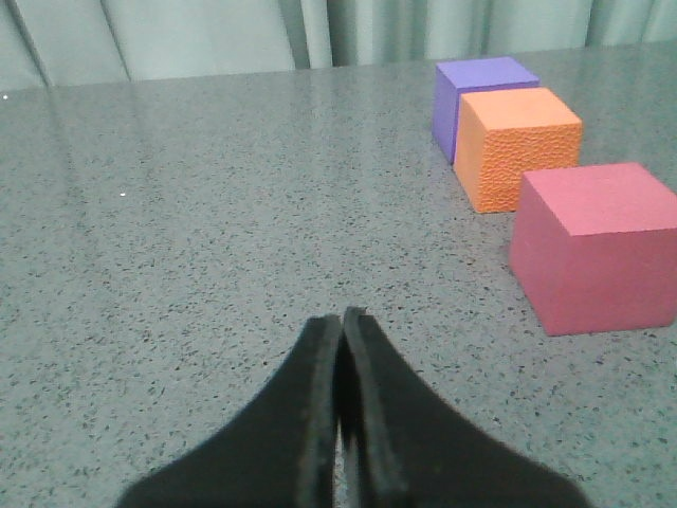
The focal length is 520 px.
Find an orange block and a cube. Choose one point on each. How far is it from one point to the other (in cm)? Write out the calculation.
Orange block: at (518, 131), depth ≈ 31.2 cm
Cube: at (593, 246), depth ≈ 22.1 cm
Gap across the image ≈ 6.6 cm
Depth gap = 31.2 - 22.1 = 9.1 cm
Straight-line distance = √(gap across the image² + depth gap²) = √(6.6² + 9.1²) = 11.2 cm
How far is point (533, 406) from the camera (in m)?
0.218
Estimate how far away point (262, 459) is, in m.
0.064
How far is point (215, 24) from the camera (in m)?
0.595
